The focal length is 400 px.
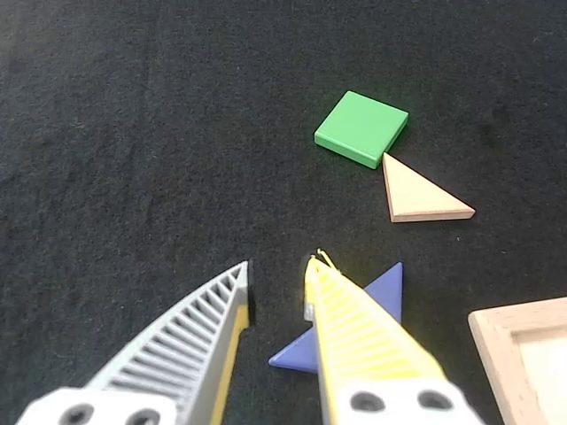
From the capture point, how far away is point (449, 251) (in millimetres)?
173

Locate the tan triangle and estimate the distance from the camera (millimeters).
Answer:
(422, 197), 180 millimeters

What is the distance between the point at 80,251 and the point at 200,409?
0.141 m

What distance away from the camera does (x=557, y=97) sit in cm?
20.8

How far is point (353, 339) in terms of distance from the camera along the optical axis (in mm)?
97

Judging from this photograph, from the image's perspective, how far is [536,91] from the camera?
0.211 metres

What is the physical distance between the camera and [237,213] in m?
0.194

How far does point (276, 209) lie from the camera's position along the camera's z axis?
19.3cm

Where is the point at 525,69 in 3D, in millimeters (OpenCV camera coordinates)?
(137, -75, 219)

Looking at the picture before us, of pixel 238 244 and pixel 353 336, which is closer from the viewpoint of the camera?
pixel 353 336

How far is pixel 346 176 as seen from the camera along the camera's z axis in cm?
19.8

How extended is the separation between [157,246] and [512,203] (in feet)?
0.535

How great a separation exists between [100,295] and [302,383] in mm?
96

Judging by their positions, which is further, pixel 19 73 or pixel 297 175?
pixel 19 73

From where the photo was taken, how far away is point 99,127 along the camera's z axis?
23.1 cm

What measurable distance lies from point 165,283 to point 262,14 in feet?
0.619

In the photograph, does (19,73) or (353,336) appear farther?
(19,73)

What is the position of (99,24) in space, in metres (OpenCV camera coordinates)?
(-0.121, -0.127, 0.281)
